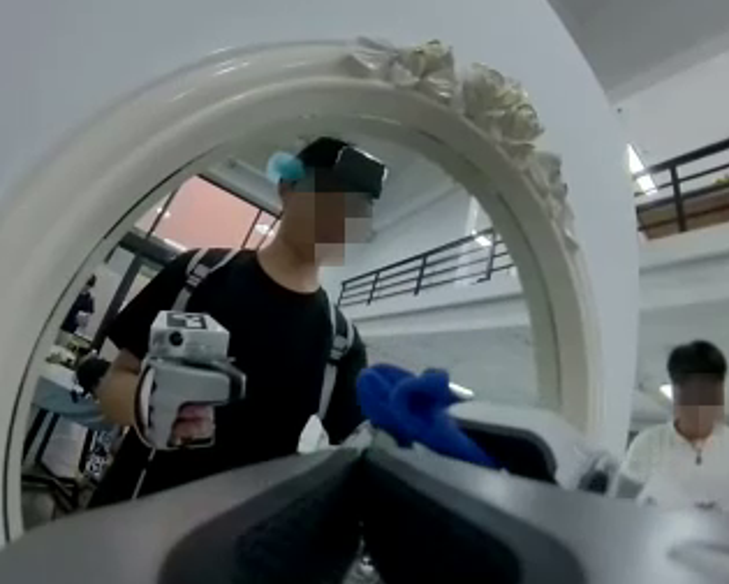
Estimate the camera's range to pixel (142,161). In centimetres, please. 15.3 centimeters.
Estimate the camera's range to pixel (77,22). In centimetres, please. 13.8 centimeters.
Estimate the camera's range to pixel (466,110). In centimetres, please. 28.0 centimeters.
Estimate the camera's range to pixel (72,411). In centimetres, please. 151.1 centimeters.
